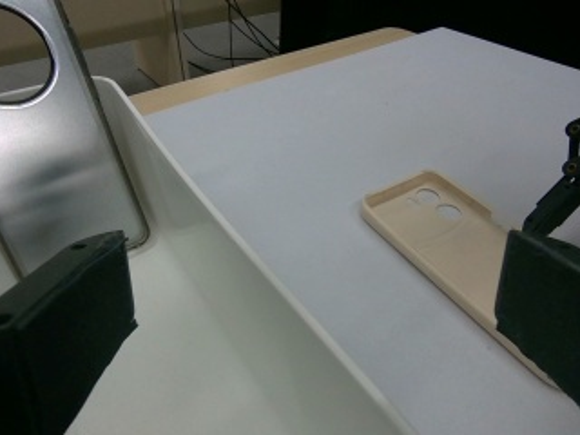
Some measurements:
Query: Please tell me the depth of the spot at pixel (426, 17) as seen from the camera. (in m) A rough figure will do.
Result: 1.18
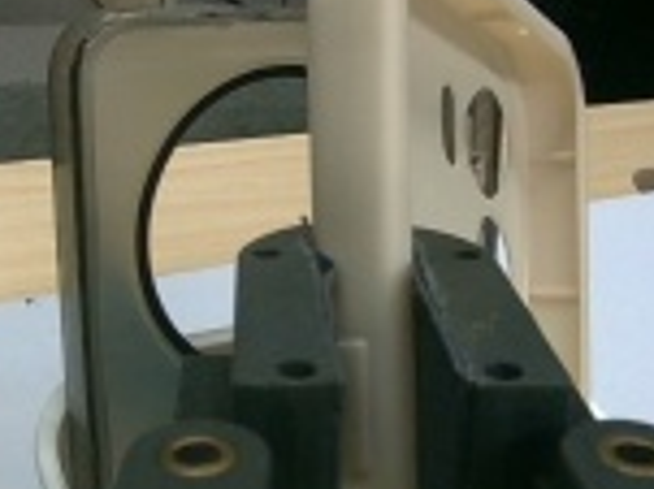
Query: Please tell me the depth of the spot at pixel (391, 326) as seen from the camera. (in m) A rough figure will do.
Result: 0.10
